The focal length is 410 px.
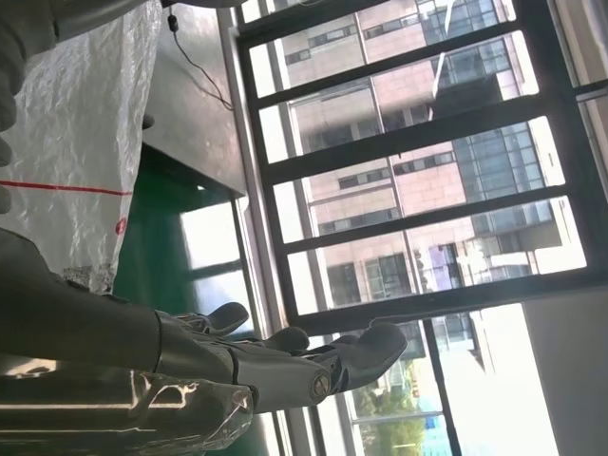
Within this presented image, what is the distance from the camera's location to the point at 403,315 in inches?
121.86

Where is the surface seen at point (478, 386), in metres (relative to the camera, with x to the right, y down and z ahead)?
(1.248, 1.134, 2.943)

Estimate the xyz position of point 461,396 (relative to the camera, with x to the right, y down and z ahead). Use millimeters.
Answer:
(1142, 1227, 2981)

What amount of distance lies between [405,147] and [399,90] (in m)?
0.456

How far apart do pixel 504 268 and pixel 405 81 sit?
5.116 ft

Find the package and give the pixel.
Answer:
(78,143)

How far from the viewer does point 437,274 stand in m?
3.012

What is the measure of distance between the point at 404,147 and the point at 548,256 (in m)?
1.228

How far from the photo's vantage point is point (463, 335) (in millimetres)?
2990

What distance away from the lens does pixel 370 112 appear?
3243 millimetres

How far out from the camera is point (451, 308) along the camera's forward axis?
294.9 centimetres

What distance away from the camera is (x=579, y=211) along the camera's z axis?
2.667 meters

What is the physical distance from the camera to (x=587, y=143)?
2.659 m

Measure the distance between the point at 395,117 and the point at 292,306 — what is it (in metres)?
1.717

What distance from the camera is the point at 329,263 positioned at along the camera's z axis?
3.303 m
